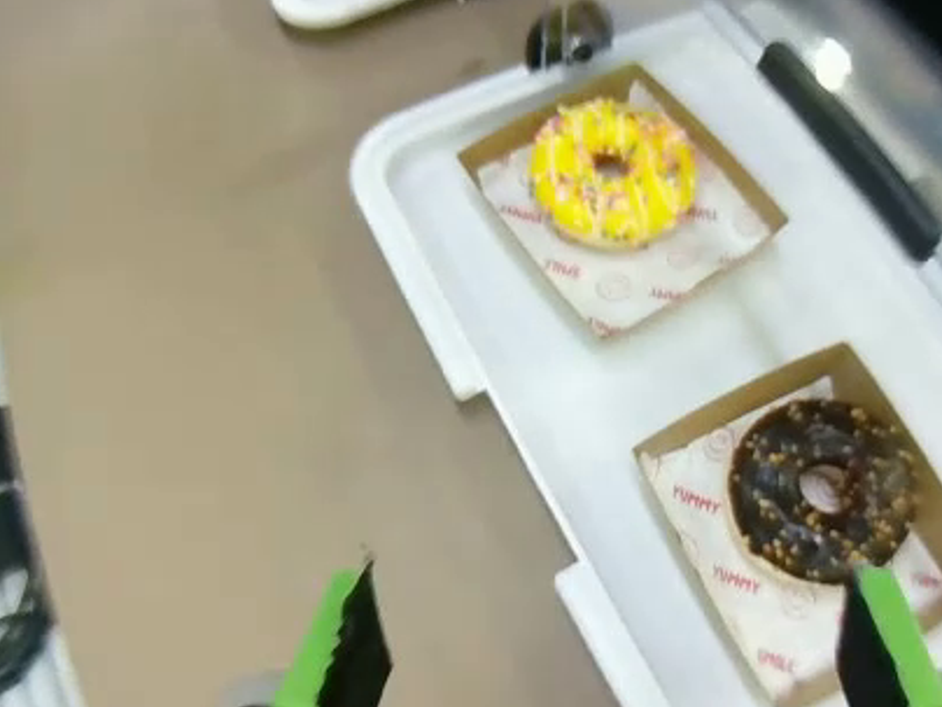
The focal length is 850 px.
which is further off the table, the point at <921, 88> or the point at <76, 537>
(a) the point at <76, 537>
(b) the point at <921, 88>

b

